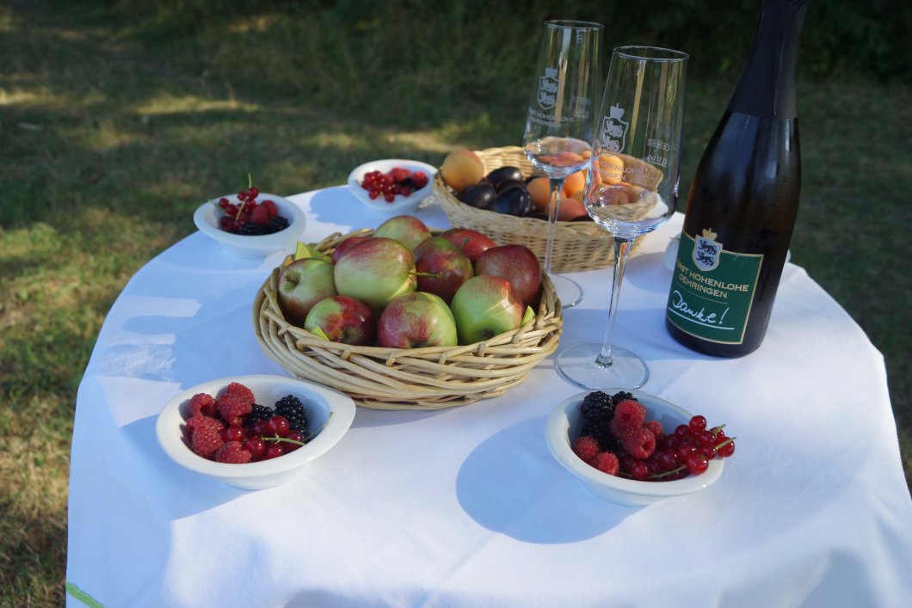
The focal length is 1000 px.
**Question:** What's the distance from my viewpoint to the wicker basket of apples seen at [409, 315]? Answer in a sentence.
**Answer:** Its depth is about 0.745 metres.

**Question:** How far is the tall wine glass seen at [631, 186] away from the white ceramic bowl seen at [268, 397]? Tell me briefly.
**Answer:** About 0.307 metres apart.

**Question:** Which is nearer in depth, the red apple seen at [376, 272] or the small white bowl of berries seen at [254, 427]? Answer in a sentence.
**Answer:** The small white bowl of berries is closer to the camera.

**Question:** Distance of the white ceramic bowl seen at [268, 397] from the lens? Tell me briefly.
**Answer:** About 0.720 metres.

**Question:** How much distance separates the camera from the tall wine glass seen at [631, 186]? Tell me briefly.
**Answer:** Depth: 0.735 metres.

**Question:** Estimate how far from the lens point [719, 361] is. Tell me briefly.
**Answer:** Somewhere near 0.835 metres.

**Question:** Find the distance between point [782, 12] and the camera. Answer in a sentence.
**Answer:** That's 0.756 metres.

